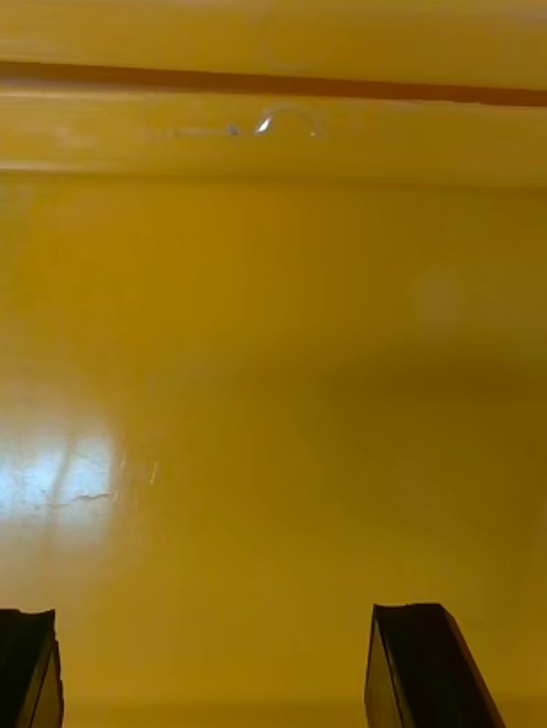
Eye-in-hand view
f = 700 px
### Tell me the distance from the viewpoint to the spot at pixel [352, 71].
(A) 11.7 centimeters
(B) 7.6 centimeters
(A)

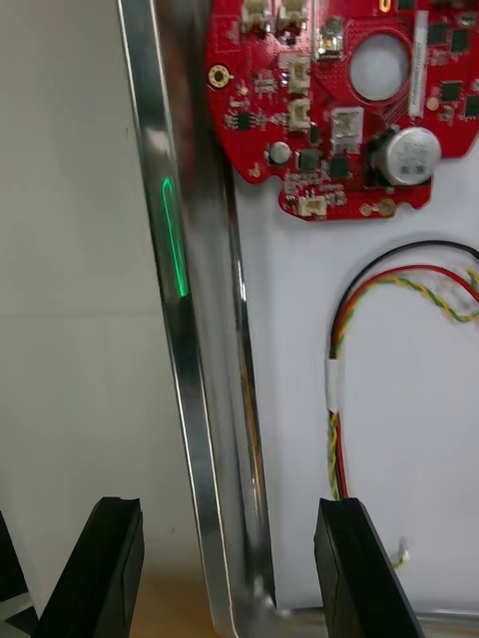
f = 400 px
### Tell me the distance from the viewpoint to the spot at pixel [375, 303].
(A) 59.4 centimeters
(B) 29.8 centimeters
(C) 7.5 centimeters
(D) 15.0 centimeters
(D)

